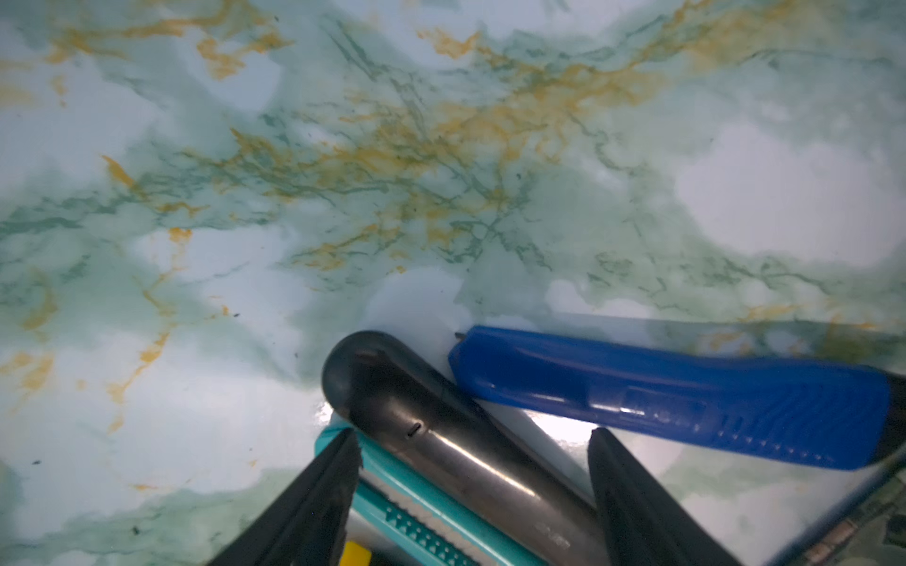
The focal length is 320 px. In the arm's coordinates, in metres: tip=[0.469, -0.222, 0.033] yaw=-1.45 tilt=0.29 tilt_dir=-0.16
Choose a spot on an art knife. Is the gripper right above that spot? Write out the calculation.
Art knife: at (441, 441)
Spot straight below the gripper: (467, 437)
Error right in the image ≈ -0.007 m
Error up in the image ≈ 0.000 m
Image right, in the arm's axes = (cos(yaw), sin(yaw)) = (cos(-1.45), sin(-1.45)) = (0.121, -0.993)
Image up, in the arm's axes = (-sin(yaw), cos(yaw)) = (0.993, 0.121)
Move = error right × image right + error up × image up = -0.007 × (0.121, -0.993) + 0.000 × (0.993, 0.121) = (-0.001, 0.007) m
New position = tip + move = (0.469, -0.222) + (-0.001, 0.007) = (0.468, -0.215) m
Length of the move = √((-0.001)² + 0.007²) = 0.007 m
Lined up (within 0.02 m)? 0.007 < 0.02, so yes
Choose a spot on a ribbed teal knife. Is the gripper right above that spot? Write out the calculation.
Ribbed teal knife: at (416, 520)
Spot straight below the gripper: (467, 437)
Error right in the image ≈ -0.018 m
Error up in the image ≈ -0.039 m
Image right, in the arm's axes = (cos(yaw), sin(yaw)) = (cos(-1.45), sin(-1.45)) = (0.121, -0.993)
Image up, in the arm's axes = (-sin(yaw), cos(yaw)) = (0.993, 0.121)
Move = error right × image right + error up × image up = -0.018 × (0.121, -0.993) + (-0.039) × (0.993, 0.121) = (-0.041, 0.013) m
New position = tip + move = (0.469, -0.222) + (-0.041, 0.013) = (0.428, -0.209) m
Length of the move = √((-0.041)² + 0.013²) = 0.043 m
Lined up (within 0.02 m)? 0.043 ≥ 0.02, so no
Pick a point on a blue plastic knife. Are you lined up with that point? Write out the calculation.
Blue plastic knife: at (662, 392)
Spot straight below the gripper: (467, 437)
Error right in the image ≈ 0.063 m
Error up in the image ≈ 0.011 m
Image right, in the arm's axes = (cos(yaw), sin(yaw)) = (cos(-1.45), sin(-1.45)) = (0.121, -0.993)
Image up, in the arm's axes = (-sin(yaw), cos(yaw)) = (0.993, 0.121)
Move = error right × image right + error up × image up = 0.063 × (0.121, -0.993) + 0.011 × (0.993, 0.121) = (0.019, -0.061) m
New position = tip + move = (0.469, -0.222) + (0.019, -0.061) = (0.488, -0.283) m
Length of the move = √(0.019² + (-0.061)²) = 0.064 m
Lined up (within 0.02 m)? 0.064 ≥ 0.02, so no
